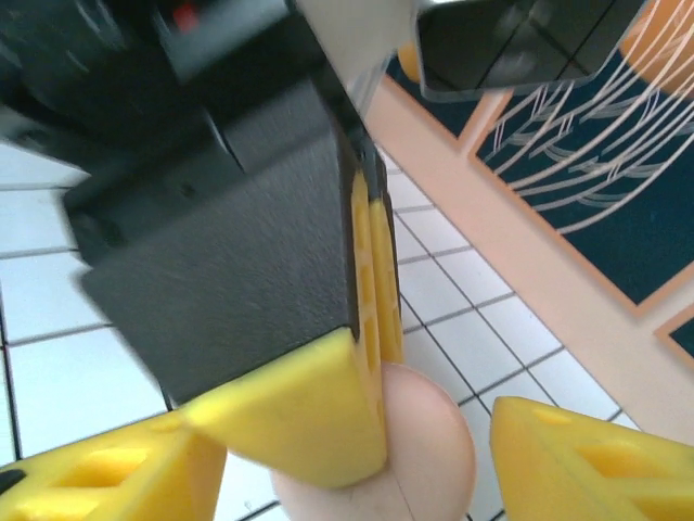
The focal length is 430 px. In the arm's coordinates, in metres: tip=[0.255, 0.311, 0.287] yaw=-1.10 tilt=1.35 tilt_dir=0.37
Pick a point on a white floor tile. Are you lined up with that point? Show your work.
White floor tile: at (82, 385)
Where the gripper would land, going straight down: (356, 423)
Gap right in the picture ≈ -0.125 m
Gap up in the picture ≈ 0.148 m
Picture right, in the arm's axes = (cos(yaw), sin(yaw)) = (cos(-1.10), sin(-1.10)) = (0.454, -0.891)
Picture up, in the arm's axes = (-sin(yaw), cos(yaw)) = (0.891, 0.454)
Move = gap right · picture right + gap up · picture up = -0.125 · (0.454, -0.891) + 0.148 · (0.891, 0.454) = (0.075, 0.179) m
New position = tip + move = (0.255, 0.311) + (0.075, 0.179) = (0.330, 0.490) m
Distance to move = √(0.075² + 0.179²) = 0.194 m
Lined up (within 0.02 m)? 0.194 ≥ 0.02, so no
